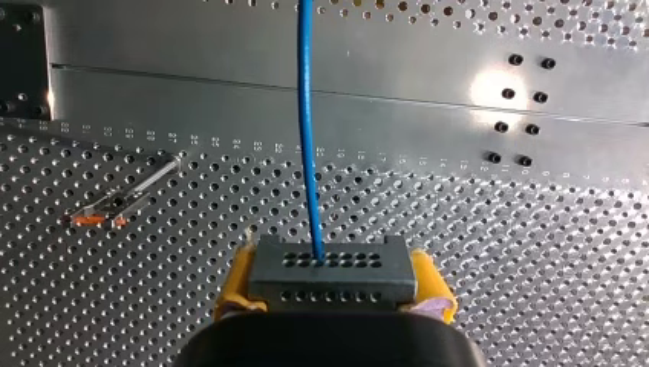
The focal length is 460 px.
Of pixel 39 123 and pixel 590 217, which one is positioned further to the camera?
pixel 590 217

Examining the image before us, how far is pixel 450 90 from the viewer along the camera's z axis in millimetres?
425

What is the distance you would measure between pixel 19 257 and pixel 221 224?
0.210 m

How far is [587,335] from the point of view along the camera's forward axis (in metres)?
0.506

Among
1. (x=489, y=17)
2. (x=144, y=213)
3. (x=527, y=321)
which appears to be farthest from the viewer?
(x=527, y=321)

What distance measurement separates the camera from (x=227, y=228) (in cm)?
46.4

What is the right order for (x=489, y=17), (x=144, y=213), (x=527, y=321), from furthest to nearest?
(x=527, y=321)
(x=144, y=213)
(x=489, y=17)

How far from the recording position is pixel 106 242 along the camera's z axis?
1.531ft

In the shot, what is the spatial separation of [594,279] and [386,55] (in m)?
0.320

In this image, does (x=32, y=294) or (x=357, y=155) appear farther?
(x=32, y=294)

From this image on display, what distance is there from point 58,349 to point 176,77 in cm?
32.8

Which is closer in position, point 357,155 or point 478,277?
point 357,155

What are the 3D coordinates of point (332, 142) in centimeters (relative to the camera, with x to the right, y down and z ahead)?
(0.6, -5.1, 43.9)

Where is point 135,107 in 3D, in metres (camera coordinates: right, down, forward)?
(-0.176, -0.082, 0.427)

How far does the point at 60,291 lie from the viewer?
48.2 cm

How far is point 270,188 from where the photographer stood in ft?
1.482

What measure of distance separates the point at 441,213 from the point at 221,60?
256mm

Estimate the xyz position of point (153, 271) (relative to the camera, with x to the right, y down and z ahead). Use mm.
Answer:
(-179, 78, 480)

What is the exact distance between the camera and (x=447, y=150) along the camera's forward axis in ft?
1.451

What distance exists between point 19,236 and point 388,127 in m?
0.383

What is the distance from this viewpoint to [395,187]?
0.453 metres

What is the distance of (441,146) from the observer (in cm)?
44.1

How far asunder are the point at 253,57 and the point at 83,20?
15.0 cm
